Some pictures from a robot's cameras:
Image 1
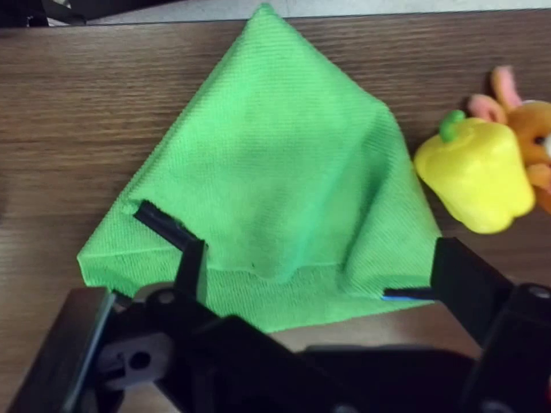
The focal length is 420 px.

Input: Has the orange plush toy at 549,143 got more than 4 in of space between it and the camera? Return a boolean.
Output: true
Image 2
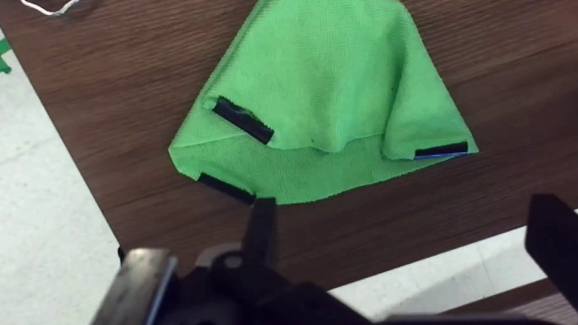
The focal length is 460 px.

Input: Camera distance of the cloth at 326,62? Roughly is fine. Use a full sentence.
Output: The estimated depth of the cloth at 326,62 from the camera is 12 in.
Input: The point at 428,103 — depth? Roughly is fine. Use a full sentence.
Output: The distance from the camera to the point at 428,103 is 13 in.
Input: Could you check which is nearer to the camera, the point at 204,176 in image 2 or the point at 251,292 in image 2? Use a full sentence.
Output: Between the point at 251,292 in image 2 and the point at 204,176 in image 2, the nearer to the camera turns out to be the point at 251,292 in image 2.
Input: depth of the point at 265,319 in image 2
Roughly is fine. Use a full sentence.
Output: From where the picture was taken, the point at 265,319 in image 2 is about 4 in away.
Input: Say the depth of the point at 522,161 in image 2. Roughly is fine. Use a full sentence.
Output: The estimated depth of the point at 522,161 in image 2 from the camera is 15 in.
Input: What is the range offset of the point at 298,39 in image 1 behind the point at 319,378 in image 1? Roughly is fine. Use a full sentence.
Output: The range offset of the point at 298,39 in image 1 beyond the point at 319,378 in image 1 is 6 in.
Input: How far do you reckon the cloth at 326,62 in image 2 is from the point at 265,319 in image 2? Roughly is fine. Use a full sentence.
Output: Between the cloth at 326,62 in image 2 and the point at 265,319 in image 2, the distance is 10 in.
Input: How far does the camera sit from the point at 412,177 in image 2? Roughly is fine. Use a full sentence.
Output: Measured from the camera, the point at 412,177 in image 2 is 15 in away.
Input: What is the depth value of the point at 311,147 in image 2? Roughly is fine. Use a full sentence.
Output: Relative to the camera, the point at 311,147 in image 2 sits at a depth of 14 in.
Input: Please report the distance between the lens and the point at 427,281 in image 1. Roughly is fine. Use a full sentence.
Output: The depth of the point at 427,281 in image 1 is 10 in.
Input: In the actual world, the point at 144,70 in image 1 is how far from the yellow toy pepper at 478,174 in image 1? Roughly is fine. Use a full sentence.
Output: The actual distance between the point at 144,70 in image 1 and the yellow toy pepper at 478,174 in image 1 is close to 7 in.
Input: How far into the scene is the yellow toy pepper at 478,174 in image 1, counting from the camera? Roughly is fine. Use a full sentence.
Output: Relative to the camera, the yellow toy pepper at 478,174 in image 1 sits at a depth of 9 in.
